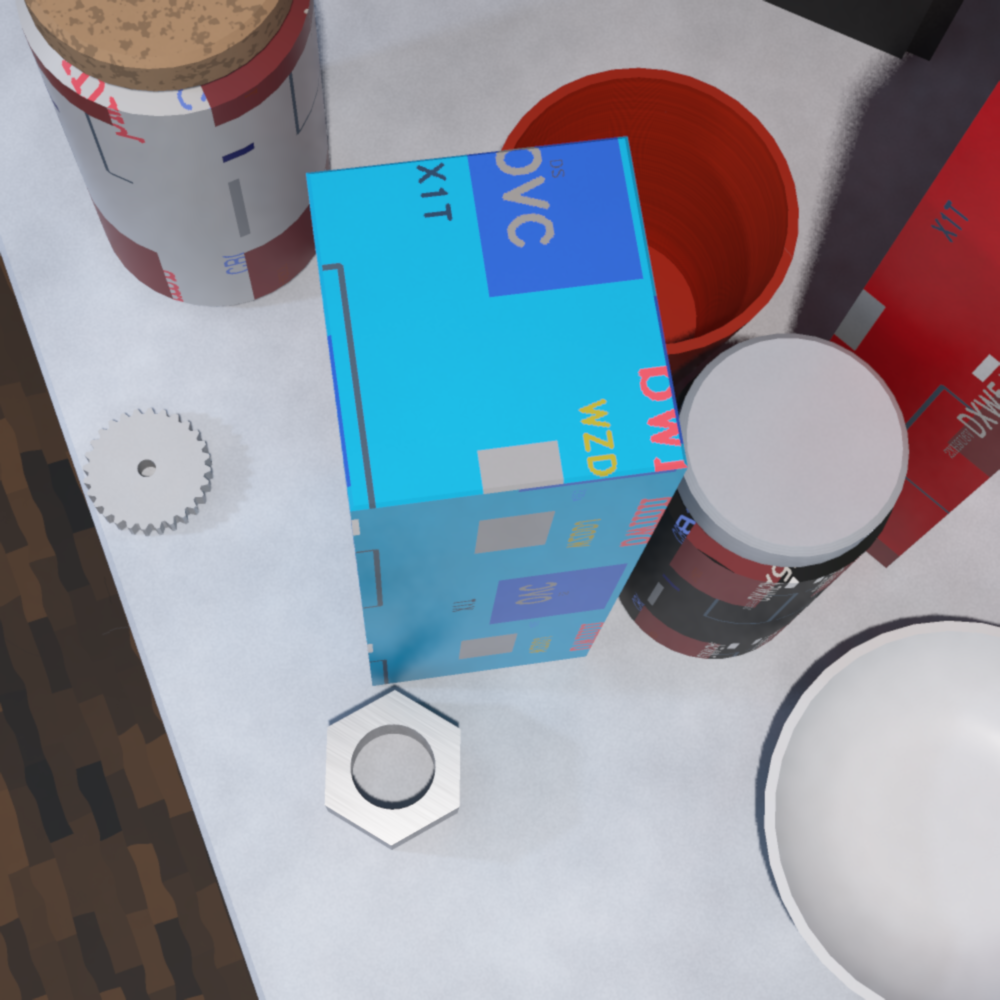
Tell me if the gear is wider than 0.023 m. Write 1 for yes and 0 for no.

1

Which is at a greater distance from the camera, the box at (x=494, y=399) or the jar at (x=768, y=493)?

The jar

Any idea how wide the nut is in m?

0.038 m

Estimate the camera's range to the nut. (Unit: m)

0.512 m

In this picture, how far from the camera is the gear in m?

0.543 m

